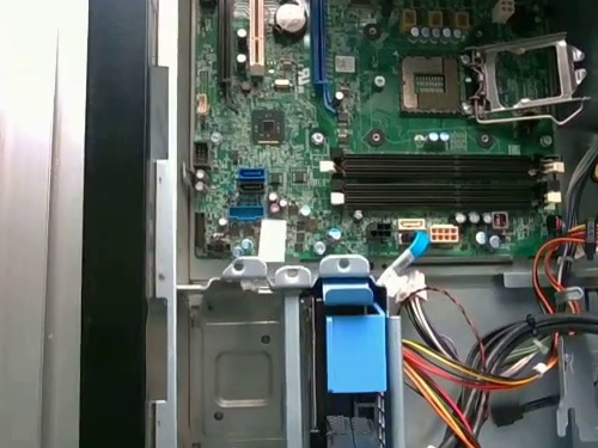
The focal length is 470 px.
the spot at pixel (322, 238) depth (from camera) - 0.30 m.
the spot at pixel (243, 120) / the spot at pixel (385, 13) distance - 0.12 m.
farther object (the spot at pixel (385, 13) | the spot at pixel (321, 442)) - The spot at pixel (385, 13).
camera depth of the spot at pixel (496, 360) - 0.26 m.
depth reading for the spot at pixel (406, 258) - 0.25 m.
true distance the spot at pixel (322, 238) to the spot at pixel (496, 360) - 0.13 m.
